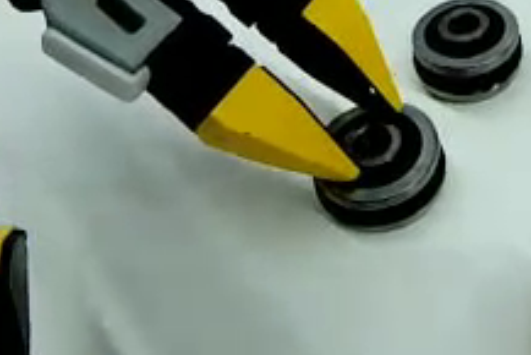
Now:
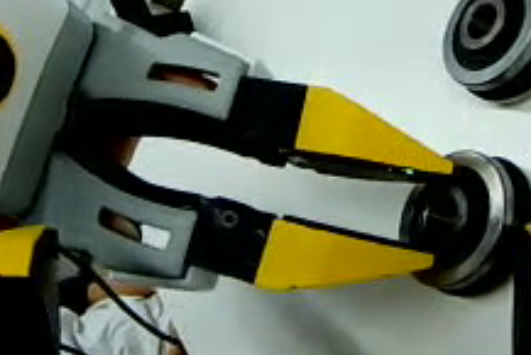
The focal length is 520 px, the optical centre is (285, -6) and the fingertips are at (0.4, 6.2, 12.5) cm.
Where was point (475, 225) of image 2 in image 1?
[398, 164]
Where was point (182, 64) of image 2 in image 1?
out of view
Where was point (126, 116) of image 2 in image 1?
out of view
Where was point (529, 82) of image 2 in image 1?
[471, 88]
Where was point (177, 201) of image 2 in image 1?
out of view
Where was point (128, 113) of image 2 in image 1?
out of view
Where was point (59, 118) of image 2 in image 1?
out of view
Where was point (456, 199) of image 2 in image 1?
[391, 135]
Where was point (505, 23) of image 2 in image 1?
[481, 36]
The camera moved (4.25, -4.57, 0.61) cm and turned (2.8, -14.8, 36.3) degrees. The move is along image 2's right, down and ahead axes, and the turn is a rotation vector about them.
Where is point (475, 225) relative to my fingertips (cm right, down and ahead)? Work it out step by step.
Match in image 1: (398, 164)
Lens distortion: noticeable, but triangulation still works here
Without the rotation = (398, 164) rotated by (-2.8, 14.8, -36.3) degrees = (647, 54)
Shift in x = 647 - 475 = 172 px
Pixels from centre = 647 - 285 = 362 px
Depth = (focal length · move right - pixels from centre · move ahead) / shift = (520 · 4.25 - 362 · 0.61) / 172 = (2210 - 220.82) / 172 = 1989.18 / 172 = 11.6 cm
Right of the camera ≈ 4.8 cm
Down from the camera ≈ 5.8 cm
Offset = (right, down, depth) - fingertips = (4.8, 5.8, 11.6) - (0.4, 6.2, 12.5) = (4.4, -0.4, -0.9) cm
Between the fingers? maybe
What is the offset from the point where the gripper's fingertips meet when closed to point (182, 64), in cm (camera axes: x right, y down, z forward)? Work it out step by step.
Match in image 1: out of view, so can't triangulate
Estimated depth ≈ 16.4 cm
Right of the camera = (x - centre x) · depth / focal length = (182 - 285) · 16.4 / 520 = -3.2 cm
Down from the camera = (y - centre y) · depth / focal length = (64 - (-6)) · 16.4 / 520 = 2.2 cm
Offset = (right, down, depth) - fingertips = (-3.2, 2.2, 16.4) - (0.4, 6.2, 12.5) = (-3.6, -4.0, 3.9) cm
Between the fingers? no
